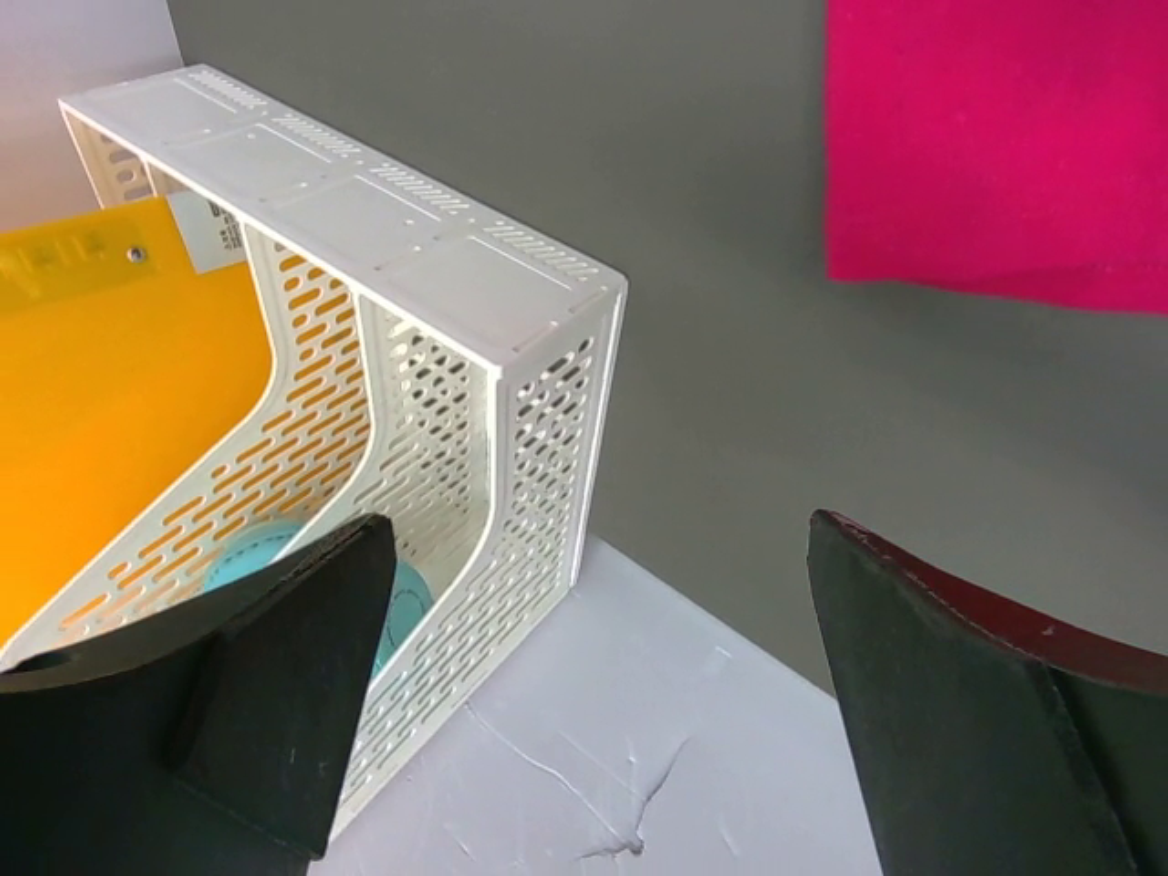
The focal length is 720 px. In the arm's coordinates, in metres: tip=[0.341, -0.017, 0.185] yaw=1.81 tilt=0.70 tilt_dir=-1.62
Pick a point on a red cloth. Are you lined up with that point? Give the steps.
Red cloth: pixel (999, 126)
Going straight down, the gripper lands at: (890, 268)
Gap right in the image: about 0.018 m
Gap up in the image: about 0.049 m
Image right, in the arm's axes = (cos(yaw), sin(yaw)) = (cos(1.81), sin(1.81)) = (-0.237, 0.972)
Image up, in the arm's axes = (-sin(yaw), cos(yaw)) = (-0.972, -0.237)
Move = gap right * image right + gap up * image up = 0.018 * (-0.237, 0.972) + 0.049 * (-0.972, -0.237) = (-0.052, 0.006) m
New position = tip + move = (0.341, -0.017) + (-0.052, 0.006) = (0.289, -0.011) m
Distance to move = sqrt((-0.052)^2 + 0.006^2) = 0.052 m
Lined up (within 0.02 m)? 0.052 >= 0.02, so no
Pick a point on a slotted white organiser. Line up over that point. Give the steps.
Slotted white organiser: pixel (444, 336)
Going straight down, the gripper lands at: (890, 268)
Gap right in the image: about -0.139 m
Gap up in the image: about -0.038 m
Image right, in the arm's axes = (cos(yaw), sin(yaw)) = (cos(1.81), sin(1.81)) = (-0.237, 0.972)
Image up, in the arm's axes = (-sin(yaw), cos(yaw)) = (-0.972, -0.237)
Move = gap right * image right + gap up * image up = -0.139 * (-0.237, 0.972) + (-0.038) * (-0.972, -0.237) = (0.070, -0.126) m
New position = tip + move = (0.341, -0.017) + (0.070, -0.126) = (0.411, -0.143) m
Distance to move = sqrt(0.070^2 + (-0.126)^2) = 0.144 m
Already lined up (within 0.02 m)? 0.144 >= 0.02, so no
